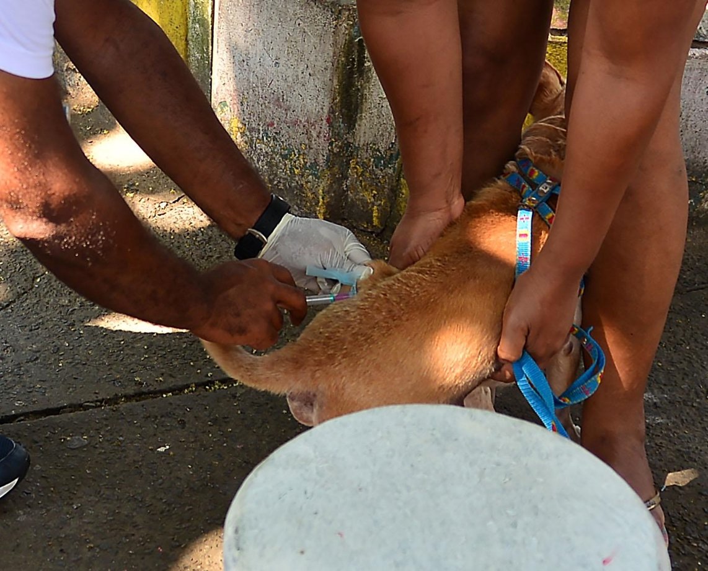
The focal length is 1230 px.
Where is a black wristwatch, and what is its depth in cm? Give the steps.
Location: (261, 229)
Endpoints: (239, 259), (283, 200)
Span in pixels = sqrt((283 - 239)^2 + (259 - 200)^2) = 74 px
Actual span: about 9.0 cm
Distance from the camera = focal length * actual span / span in pixels = 1230 * 9.0 / 74 = 149.6 cm
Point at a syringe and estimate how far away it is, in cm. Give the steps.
Location: (328, 298)
Endpoints: (307, 301), (355, 294)
Span in pixels = sqrt((355 - 307)^2 + (301 - 294)^2) = 49 px
Actual span: about 5.4 cm
Distance from the camera = focal length * actual span / span in pixels = 1230 * 5.4 / 49 = 135.6 cm
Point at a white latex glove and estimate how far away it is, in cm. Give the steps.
Location: (315, 250)
Endpoints: (268, 241), (370, 259)
Span in pixels = sqrt((370 - 268)^2 + (259 - 241)^2) = 104 px
Actual span: about 12.4 cm
Distance from the camera = focal length * actual span / span in pixels = 1230 * 12.4 / 104 = 146.7 cm
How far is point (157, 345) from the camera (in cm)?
170.4
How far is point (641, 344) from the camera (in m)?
1.35
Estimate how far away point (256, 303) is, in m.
1.29
